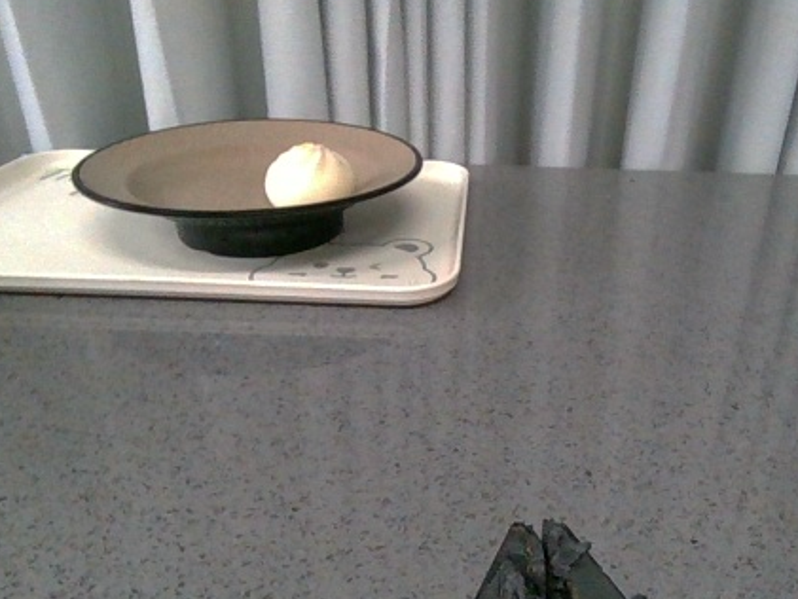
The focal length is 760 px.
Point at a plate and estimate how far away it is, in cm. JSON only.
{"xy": [196, 175], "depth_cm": 54.4}
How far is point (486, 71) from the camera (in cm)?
66.6
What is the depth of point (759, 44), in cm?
67.2
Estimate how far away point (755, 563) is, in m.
0.261
